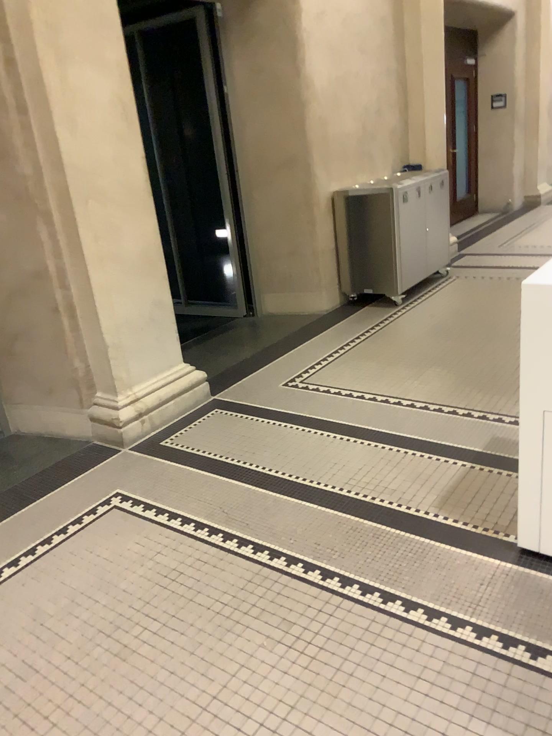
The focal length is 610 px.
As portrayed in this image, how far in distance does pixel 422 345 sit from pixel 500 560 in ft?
7.42

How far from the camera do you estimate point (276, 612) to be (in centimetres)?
205

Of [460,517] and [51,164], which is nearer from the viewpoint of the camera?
[460,517]

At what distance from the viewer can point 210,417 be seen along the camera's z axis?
3.57 meters

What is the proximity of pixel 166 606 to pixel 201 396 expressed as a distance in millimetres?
1777

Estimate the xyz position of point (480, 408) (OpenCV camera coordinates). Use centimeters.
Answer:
(108, 25, 321)

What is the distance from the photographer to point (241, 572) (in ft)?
7.41

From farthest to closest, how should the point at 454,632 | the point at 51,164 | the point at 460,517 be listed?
the point at 51,164 → the point at 460,517 → the point at 454,632

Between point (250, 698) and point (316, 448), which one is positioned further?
point (316, 448)

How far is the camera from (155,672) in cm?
187

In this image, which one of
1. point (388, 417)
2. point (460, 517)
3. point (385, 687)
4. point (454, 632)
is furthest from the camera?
point (388, 417)

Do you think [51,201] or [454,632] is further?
[51,201]

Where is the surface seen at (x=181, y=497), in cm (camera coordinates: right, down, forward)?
(-43, 63, 281)

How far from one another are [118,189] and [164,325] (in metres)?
0.83

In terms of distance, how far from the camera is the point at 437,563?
2158 millimetres

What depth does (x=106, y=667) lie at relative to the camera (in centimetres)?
192

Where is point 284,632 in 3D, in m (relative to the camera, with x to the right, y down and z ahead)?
(0.03, 0.88, 1.96)

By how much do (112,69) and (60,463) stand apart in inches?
81.5

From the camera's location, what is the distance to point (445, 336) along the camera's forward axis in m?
4.33

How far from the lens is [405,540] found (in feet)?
7.56

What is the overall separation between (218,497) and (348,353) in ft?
5.95

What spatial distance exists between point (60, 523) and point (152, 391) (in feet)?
3.43

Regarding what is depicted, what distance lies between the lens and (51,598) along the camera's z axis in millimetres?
2252
